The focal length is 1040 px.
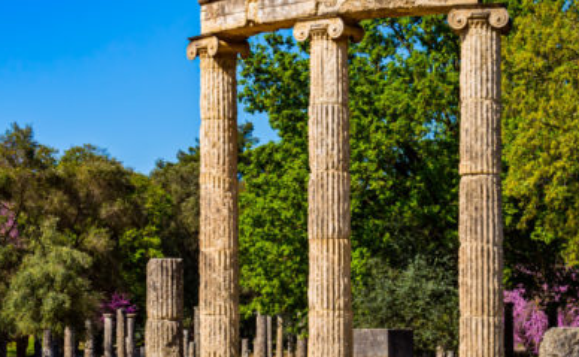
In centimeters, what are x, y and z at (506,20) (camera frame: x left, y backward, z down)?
(-350, -1711, -255)

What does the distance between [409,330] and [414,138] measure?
470 inches

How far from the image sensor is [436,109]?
33.5 m

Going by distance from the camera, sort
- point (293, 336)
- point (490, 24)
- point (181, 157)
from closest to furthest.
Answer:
1. point (490, 24)
2. point (293, 336)
3. point (181, 157)

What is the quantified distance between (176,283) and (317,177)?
4.15 meters

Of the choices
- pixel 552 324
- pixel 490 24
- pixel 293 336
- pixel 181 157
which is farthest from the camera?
pixel 181 157

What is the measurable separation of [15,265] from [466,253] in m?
25.2

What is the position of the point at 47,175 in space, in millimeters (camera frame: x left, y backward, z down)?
(9571, -40565, -125)

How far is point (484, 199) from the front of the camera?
55.9 ft

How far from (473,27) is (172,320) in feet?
25.9

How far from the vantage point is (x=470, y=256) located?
17.0 meters

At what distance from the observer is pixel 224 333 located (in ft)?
61.2

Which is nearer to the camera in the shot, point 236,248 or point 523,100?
point 236,248

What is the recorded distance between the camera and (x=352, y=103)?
1341 inches

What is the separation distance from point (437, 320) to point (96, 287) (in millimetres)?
16184

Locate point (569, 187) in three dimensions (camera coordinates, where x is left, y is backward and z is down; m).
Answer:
(-7.64, -28.95, 0.25)

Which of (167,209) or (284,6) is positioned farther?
(167,209)

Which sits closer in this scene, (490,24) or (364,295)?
(490,24)

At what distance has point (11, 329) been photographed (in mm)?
37301

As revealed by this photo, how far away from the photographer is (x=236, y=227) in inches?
759

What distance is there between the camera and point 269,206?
35.7m

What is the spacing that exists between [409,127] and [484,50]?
16.2 meters

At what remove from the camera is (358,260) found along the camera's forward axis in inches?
1331
